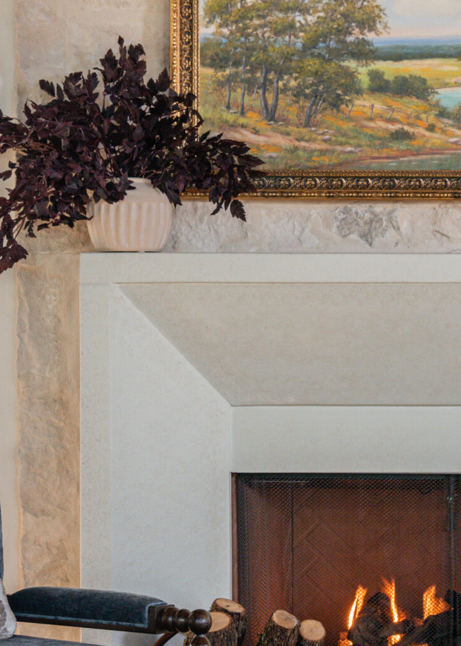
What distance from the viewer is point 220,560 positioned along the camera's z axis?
133 inches

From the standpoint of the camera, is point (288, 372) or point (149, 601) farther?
point (288, 372)

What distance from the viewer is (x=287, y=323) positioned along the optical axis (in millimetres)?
3317

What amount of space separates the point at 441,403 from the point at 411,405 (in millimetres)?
79

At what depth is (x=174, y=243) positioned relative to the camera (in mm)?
3474

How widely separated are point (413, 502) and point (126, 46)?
1.41m

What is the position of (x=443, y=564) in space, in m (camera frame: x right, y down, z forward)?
(0.57, 0.65, 3.47)

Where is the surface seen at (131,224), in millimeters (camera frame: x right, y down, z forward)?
(-245, -243, 3240)

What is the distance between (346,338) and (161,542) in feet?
2.31

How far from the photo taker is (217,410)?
11.1ft

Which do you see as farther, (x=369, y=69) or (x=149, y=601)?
(x=369, y=69)

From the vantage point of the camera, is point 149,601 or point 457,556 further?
point 457,556

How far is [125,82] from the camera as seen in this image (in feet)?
10.3

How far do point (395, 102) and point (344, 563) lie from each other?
48.7 inches

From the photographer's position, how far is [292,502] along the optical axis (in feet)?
11.4

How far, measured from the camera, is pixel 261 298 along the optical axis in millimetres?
3290

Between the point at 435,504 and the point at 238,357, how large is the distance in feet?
2.19

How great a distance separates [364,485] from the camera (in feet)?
11.4

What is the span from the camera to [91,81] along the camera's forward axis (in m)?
3.25

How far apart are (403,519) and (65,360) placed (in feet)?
3.27

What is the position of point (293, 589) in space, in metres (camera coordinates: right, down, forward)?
(0.17, 0.72, 3.50)
